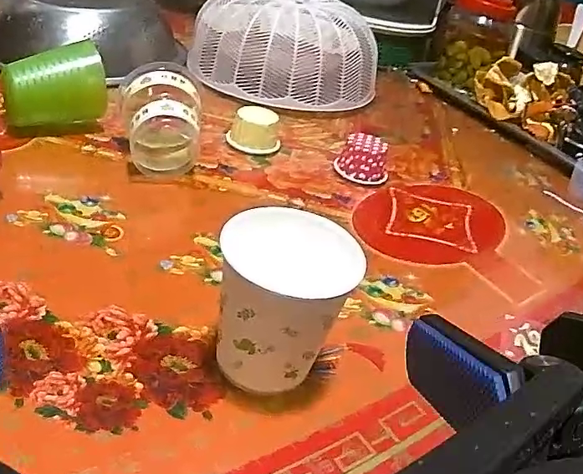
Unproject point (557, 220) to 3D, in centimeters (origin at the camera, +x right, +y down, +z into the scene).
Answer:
(26.3, -1.1, 57.4)

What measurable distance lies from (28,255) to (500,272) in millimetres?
351

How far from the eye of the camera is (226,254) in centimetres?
28.5

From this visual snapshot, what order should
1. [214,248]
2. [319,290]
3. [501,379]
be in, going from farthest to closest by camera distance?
[214,248]
[319,290]
[501,379]

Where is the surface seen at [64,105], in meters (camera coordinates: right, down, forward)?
(-0.188, -0.109, 0.487)

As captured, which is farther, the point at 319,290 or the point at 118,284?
the point at 118,284

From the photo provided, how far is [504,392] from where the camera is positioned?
103mm

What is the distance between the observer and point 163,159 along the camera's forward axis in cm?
47.5

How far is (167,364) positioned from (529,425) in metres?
0.27

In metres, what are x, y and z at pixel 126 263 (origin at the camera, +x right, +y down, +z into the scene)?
(-0.105, 0.018, 0.391)

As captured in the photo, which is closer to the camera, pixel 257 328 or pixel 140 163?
pixel 257 328

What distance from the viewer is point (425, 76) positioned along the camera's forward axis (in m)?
0.80

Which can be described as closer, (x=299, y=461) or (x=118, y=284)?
(x=299, y=461)

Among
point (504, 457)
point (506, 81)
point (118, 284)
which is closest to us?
point (504, 457)

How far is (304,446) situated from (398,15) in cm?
69.1

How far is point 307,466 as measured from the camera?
0.30 m

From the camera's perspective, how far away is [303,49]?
62.0 cm

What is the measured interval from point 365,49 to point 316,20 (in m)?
0.06

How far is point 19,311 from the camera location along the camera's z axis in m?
0.33

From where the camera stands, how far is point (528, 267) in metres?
0.49

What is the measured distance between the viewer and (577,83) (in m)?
0.76

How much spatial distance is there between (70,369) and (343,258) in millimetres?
152

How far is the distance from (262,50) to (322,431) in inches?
16.66
